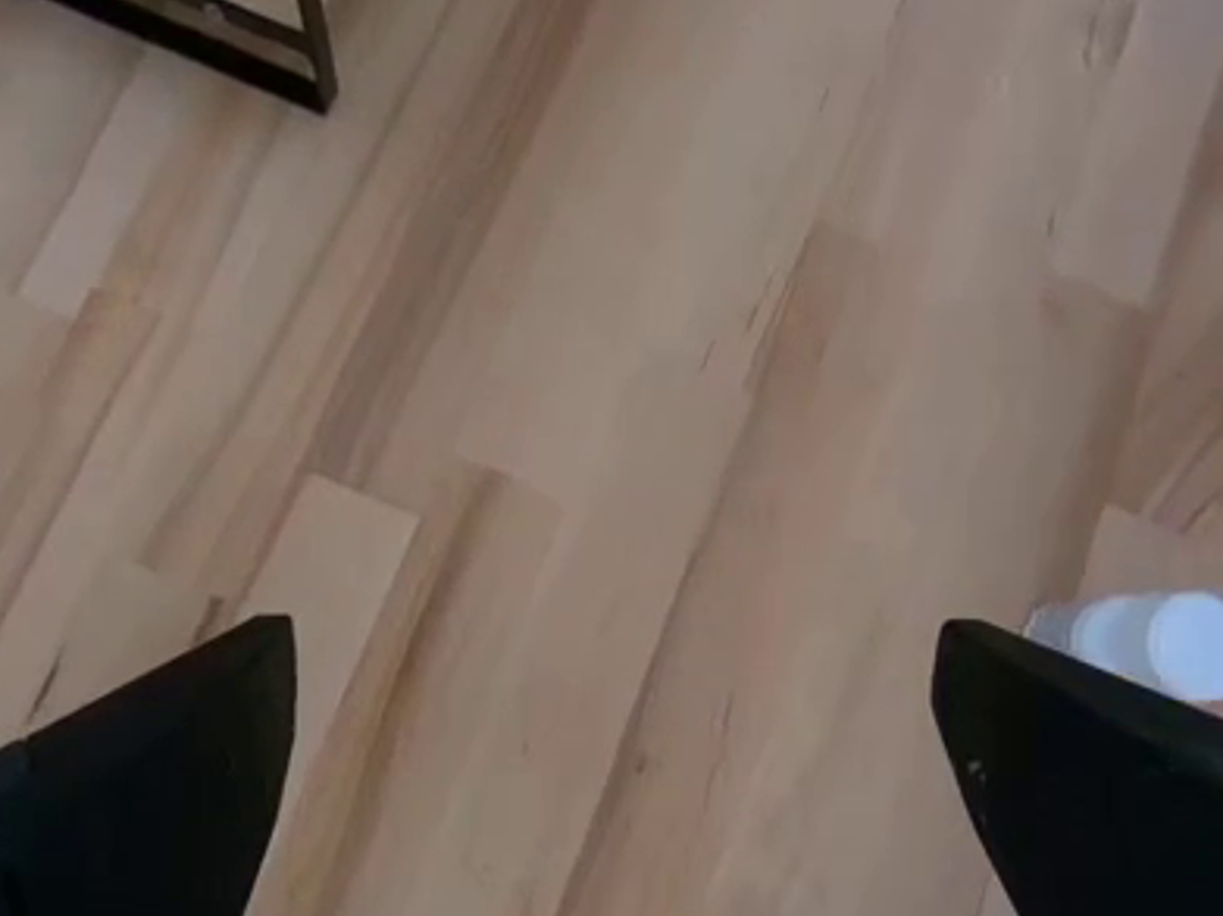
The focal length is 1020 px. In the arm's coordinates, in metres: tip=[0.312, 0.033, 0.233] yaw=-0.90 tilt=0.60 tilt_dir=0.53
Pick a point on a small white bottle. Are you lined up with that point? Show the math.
Small white bottle: pixel (1165, 639)
Spot straight below the gripper: (506, 726)
Gap right in the image ≈ 0.194 m
Gap up in the image ≈ 0.024 m
Image right, in the arm's axes = (cos(yaw), sin(yaw)) = (cos(-0.90), sin(-0.90)) = (0.622, -0.783)
Image up, in the arm's axes = (-sin(yaw), cos(yaw)) = (0.783, 0.622)
Move = gap right × image right + gap up × image up = 0.194 × (0.622, -0.783) + 0.024 × (0.783, 0.622) = (0.139, -0.137) m
Goal = tip + move = (0.312, 0.033) + (0.139, -0.137) = (0.451, -0.104) m
Length of the move = √(0.139² + (-0.137)²) = 0.195 m
Lined up (within 0.02 m)? 0.195 ≥ 0.02, so no
